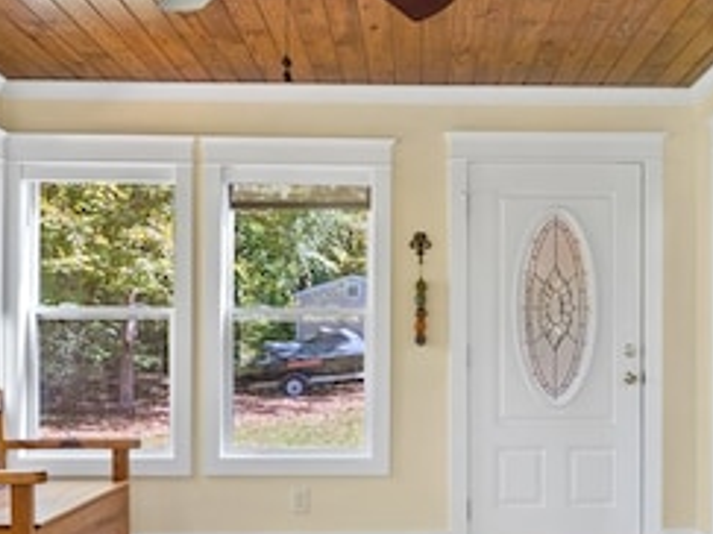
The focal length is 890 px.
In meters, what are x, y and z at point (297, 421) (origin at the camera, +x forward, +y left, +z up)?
(4.69, 0.30, -0.82)

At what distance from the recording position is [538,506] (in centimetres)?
454

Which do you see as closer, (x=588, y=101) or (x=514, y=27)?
(x=514, y=27)

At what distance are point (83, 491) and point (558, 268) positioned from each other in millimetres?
2581

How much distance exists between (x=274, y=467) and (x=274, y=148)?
1.65 m

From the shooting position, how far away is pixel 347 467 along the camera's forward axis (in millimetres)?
4605

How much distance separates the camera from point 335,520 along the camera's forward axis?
4.59 m

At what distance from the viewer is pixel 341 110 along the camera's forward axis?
15.7 feet

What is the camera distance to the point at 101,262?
481cm

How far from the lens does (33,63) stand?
453cm

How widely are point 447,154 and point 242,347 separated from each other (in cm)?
148

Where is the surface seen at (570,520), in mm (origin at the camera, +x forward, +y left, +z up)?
(4516, -1140, -1349)

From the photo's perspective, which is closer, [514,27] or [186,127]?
[514,27]

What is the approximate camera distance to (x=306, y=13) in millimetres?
3660

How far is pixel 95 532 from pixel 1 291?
1.40 metres

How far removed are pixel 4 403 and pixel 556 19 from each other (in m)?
3.20

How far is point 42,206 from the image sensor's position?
4.85 metres

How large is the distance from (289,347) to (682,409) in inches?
82.8

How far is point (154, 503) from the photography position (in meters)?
4.63

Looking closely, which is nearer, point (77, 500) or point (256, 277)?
point (77, 500)

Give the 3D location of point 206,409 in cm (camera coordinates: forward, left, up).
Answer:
(467, 76, -75)
